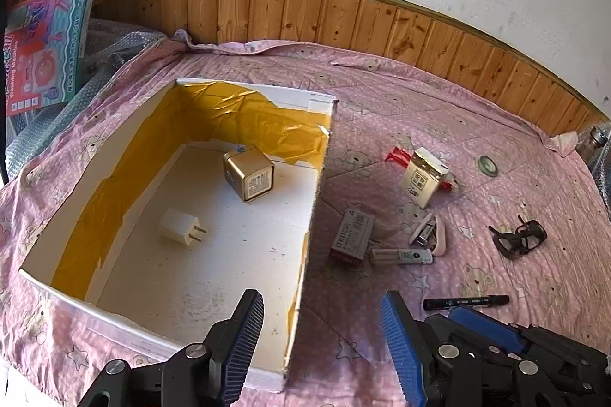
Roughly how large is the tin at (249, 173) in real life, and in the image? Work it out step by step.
True size ≈ 6.4 cm
Edges: (244, 149), (255, 198)
Apparent size = √((255 - 244)² + (198 - 149)²) = 50 px
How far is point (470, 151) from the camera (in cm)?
53.4
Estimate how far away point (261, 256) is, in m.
0.308
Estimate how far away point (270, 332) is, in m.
0.259
